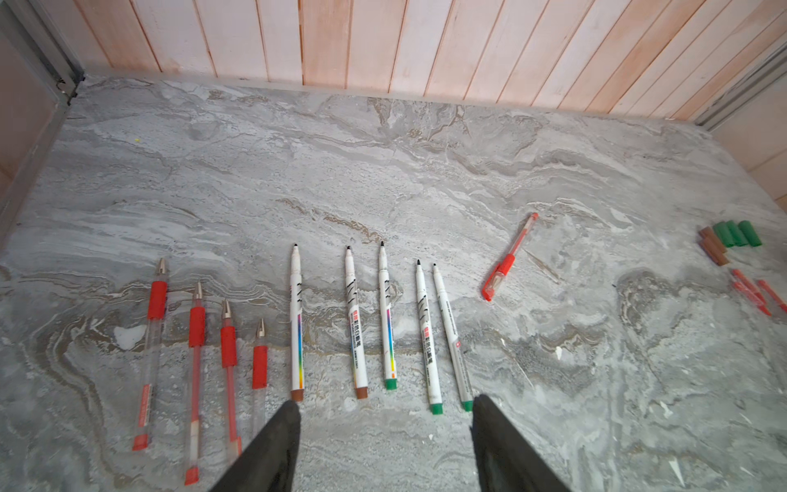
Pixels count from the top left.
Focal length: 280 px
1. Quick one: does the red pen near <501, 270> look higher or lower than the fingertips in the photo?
higher
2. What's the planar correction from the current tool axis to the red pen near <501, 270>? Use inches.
5.2 inches to the right, 2.6 inches down
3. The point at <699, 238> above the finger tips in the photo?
yes
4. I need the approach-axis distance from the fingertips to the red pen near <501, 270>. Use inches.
8.0 inches
